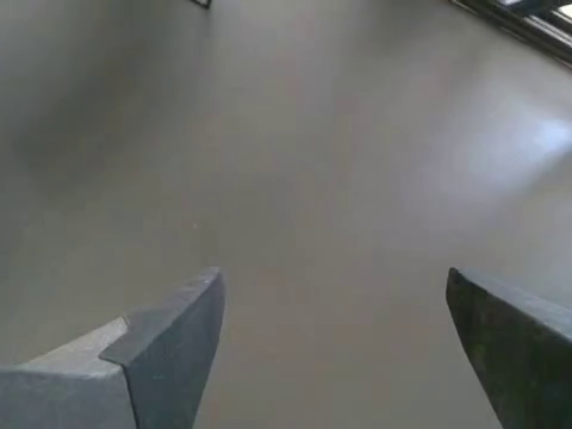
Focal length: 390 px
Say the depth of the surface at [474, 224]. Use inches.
12.7 inches

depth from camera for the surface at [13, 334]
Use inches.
8.4 inches

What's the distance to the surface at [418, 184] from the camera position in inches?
12.9 inches

